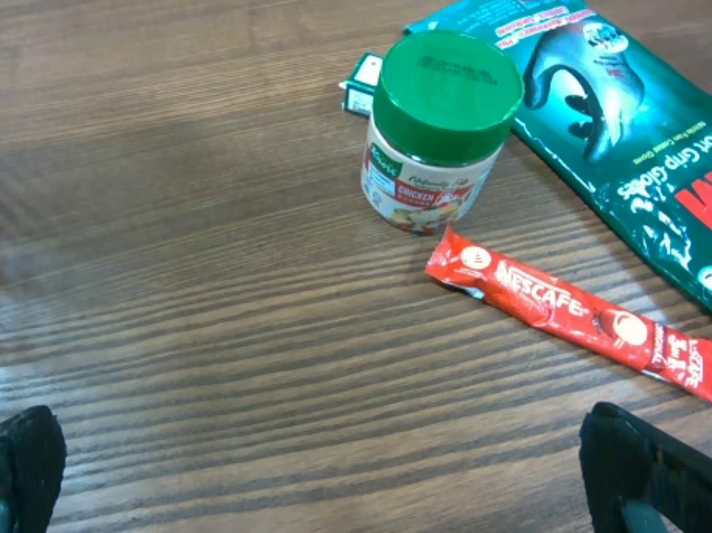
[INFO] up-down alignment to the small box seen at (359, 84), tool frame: up 0.030 meters
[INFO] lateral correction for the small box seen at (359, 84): right 0.021 meters
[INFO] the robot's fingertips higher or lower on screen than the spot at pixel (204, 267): lower
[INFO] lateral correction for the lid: right
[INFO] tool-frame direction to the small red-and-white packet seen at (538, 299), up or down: down
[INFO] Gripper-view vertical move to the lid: up
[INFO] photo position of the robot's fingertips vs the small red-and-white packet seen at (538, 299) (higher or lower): lower
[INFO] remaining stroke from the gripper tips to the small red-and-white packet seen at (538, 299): 0.147 meters
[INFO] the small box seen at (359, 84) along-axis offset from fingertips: 0.250 meters
